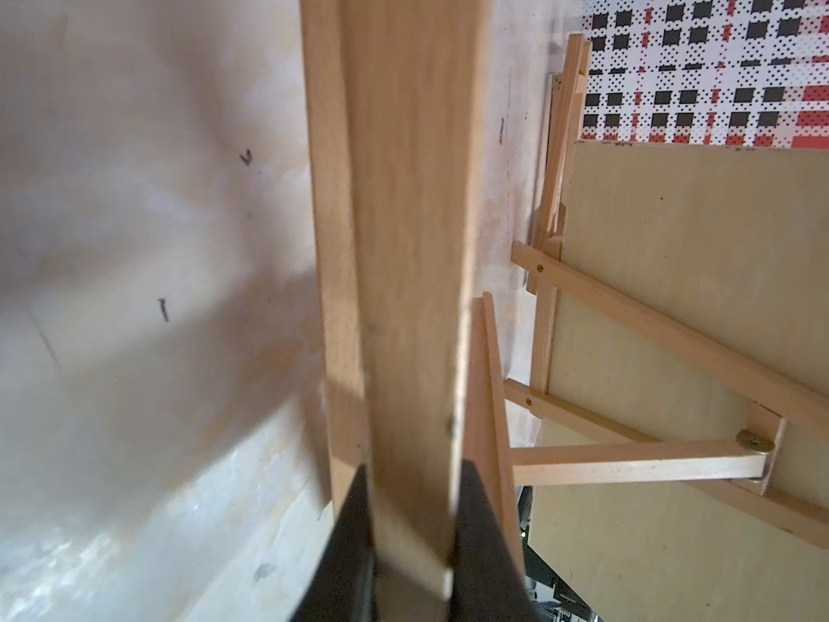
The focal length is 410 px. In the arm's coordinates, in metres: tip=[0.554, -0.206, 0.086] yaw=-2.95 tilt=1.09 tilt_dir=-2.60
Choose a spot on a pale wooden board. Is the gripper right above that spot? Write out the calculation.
Pale wooden board: pixel (817, 258)
Where the gripper would land: (228, 412)
Offset right in the image ≈ 0.271 m
Offset up in the image ≈ 0.022 m
Image right, in the arm's axes = (cos(yaw), sin(yaw)) = (cos(-2.95), sin(-2.95)) = (-0.982, -0.190)
Image up, in the arm's axes = (-sin(yaw), cos(yaw)) = (0.190, -0.982)
Move = offset right * image right + offset up * image up = 0.271 * (-0.982, -0.190) + 0.022 * (0.190, -0.982) = (-0.262, -0.073) m
New position = tip + move = (0.554, -0.206) + (-0.262, -0.073) = (0.292, -0.279) m
Length of the move = sqrt((-0.262)^2 + (-0.073)^2) = 0.272 m
Lined up (within 0.02 m)? 0.272 >= 0.02, so no
